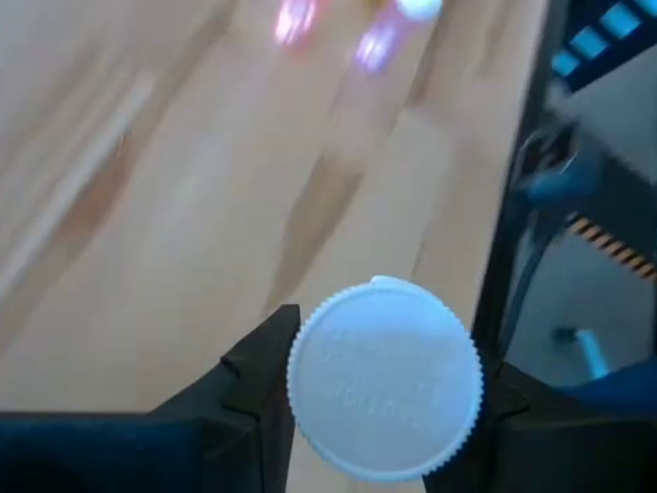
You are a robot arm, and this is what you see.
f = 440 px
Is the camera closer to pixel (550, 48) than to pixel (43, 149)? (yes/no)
no
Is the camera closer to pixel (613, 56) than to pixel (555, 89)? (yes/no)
no
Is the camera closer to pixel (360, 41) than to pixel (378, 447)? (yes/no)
no
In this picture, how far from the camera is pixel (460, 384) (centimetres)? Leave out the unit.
6.3
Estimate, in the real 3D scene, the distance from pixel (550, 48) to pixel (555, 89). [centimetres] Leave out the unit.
4.1
